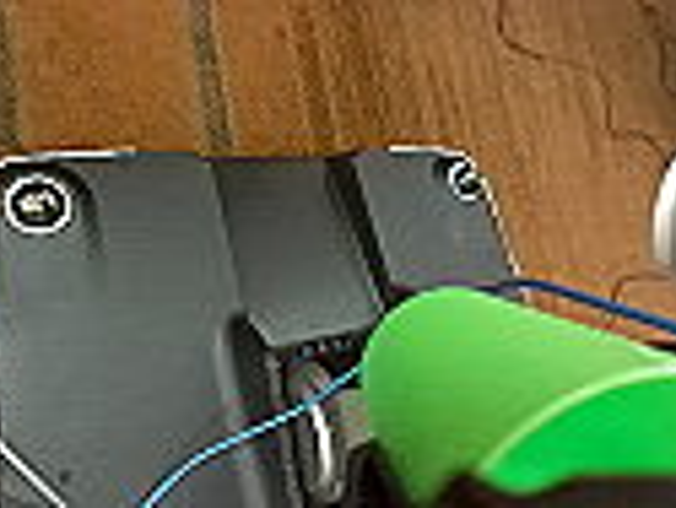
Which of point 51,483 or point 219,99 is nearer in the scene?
point 51,483

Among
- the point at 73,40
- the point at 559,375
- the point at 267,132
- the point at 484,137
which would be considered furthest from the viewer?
the point at 484,137

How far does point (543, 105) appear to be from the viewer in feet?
4.37

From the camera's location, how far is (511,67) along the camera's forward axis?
1.28 meters

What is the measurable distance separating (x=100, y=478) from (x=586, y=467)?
0.37 m

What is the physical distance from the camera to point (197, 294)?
1.505 feet

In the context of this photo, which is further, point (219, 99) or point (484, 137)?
point (484, 137)

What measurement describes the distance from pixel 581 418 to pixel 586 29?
1621 millimetres

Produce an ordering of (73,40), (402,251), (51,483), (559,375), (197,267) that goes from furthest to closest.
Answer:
(73,40)
(402,251)
(197,267)
(51,483)
(559,375)

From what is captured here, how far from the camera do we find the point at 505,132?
1.23 m

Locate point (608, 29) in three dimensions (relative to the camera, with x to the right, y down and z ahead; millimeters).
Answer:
(807, -675, 1534)

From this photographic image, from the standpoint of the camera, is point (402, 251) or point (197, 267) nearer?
point (197, 267)

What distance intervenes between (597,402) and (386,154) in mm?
537

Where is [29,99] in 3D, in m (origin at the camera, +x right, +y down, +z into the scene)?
(-0.457, -0.229, 0.696)

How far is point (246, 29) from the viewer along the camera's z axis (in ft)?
3.00

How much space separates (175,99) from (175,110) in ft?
0.06

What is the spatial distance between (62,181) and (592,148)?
139.1 centimetres

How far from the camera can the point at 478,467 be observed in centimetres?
11.0

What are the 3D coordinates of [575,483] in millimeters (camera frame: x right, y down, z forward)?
(36, 35, 76)

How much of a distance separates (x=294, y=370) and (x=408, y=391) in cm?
31.6

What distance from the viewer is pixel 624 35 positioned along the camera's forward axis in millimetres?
1575

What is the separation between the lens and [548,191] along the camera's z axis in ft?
4.20

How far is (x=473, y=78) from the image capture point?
3.946 ft
